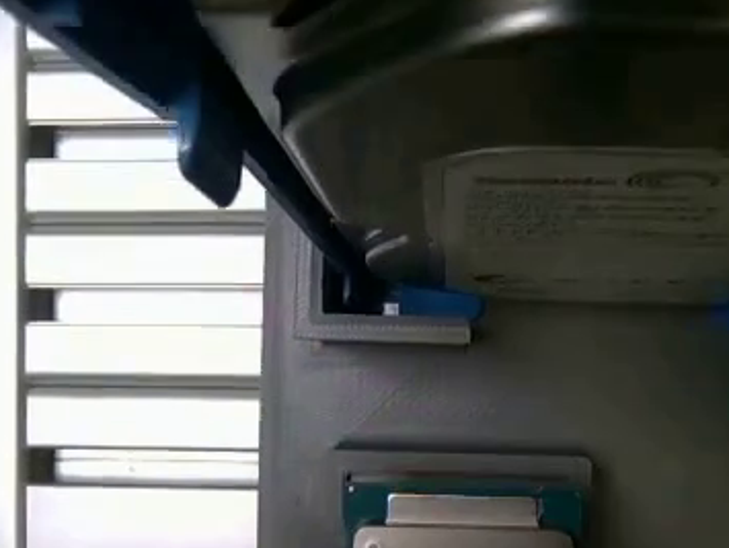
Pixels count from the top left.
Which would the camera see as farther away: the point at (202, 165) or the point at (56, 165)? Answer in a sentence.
Of the two, the point at (202, 165) and the point at (56, 165), the farther is the point at (56, 165).
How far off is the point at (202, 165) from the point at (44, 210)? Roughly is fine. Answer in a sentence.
The distance from the point at (44, 210) to the point at (202, 165) is 6in.
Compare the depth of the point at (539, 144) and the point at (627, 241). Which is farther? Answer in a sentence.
From the camera's viewpoint, the farther of the point at (539, 144) and the point at (627, 241) is the point at (627, 241).
